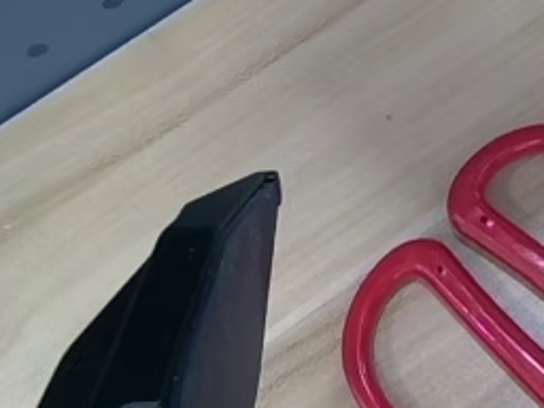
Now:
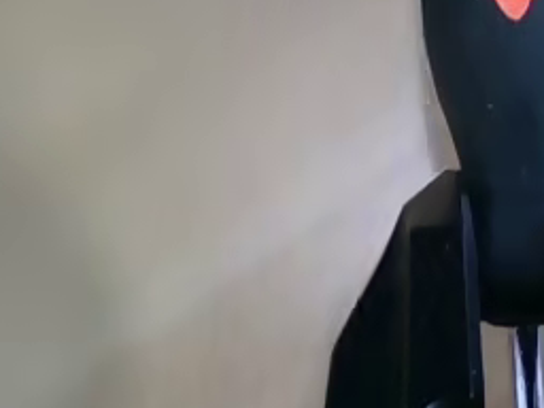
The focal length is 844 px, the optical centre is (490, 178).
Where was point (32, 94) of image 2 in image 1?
out of view
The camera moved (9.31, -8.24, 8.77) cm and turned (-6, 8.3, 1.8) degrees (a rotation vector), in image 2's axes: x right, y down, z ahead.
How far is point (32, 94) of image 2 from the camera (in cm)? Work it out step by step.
Same point in image 1: out of view, so can't triangulate
Depth ≈ 16.1 cm
